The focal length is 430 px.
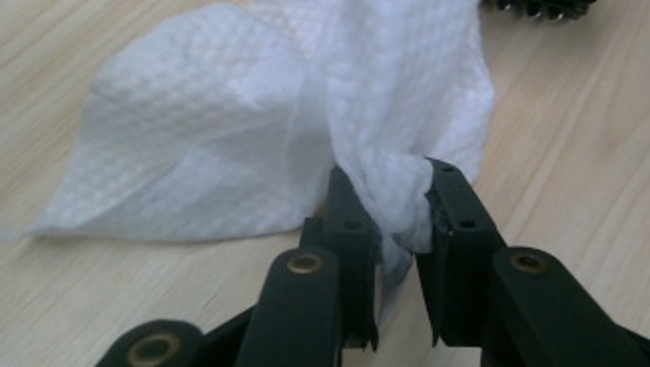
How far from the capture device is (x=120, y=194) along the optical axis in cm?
9.2

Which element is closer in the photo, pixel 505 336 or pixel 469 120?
pixel 505 336

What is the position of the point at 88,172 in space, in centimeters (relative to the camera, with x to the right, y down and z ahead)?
(-5.0, -0.2, 9.4)

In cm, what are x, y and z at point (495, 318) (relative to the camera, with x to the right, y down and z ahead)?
(2.6, 2.1, 6.6)

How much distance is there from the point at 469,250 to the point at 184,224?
63 millimetres

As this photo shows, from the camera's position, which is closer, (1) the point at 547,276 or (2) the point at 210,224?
(1) the point at 547,276

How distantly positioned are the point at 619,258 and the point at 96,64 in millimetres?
162

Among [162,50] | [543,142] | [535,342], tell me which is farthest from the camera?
[543,142]

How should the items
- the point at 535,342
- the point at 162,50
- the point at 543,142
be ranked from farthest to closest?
1. the point at 543,142
2. the point at 162,50
3. the point at 535,342

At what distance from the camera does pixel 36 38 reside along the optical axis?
4.87 inches

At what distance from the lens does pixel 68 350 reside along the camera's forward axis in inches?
4.10

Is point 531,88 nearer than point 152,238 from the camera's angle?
No

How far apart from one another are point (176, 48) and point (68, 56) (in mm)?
52

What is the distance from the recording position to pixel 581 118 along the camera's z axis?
13.6cm

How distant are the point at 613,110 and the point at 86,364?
0.169 metres

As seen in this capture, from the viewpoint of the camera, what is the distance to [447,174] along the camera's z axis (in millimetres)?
89

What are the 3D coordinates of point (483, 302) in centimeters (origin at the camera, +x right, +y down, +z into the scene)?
(2.7, 2.0, 7.1)

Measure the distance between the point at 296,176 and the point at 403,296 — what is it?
0.152ft

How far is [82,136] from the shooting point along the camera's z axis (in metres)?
0.094

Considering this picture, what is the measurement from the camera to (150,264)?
0.364 feet

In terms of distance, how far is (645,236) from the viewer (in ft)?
0.417

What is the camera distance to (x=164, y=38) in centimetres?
9.3

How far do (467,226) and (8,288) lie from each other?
10.5cm
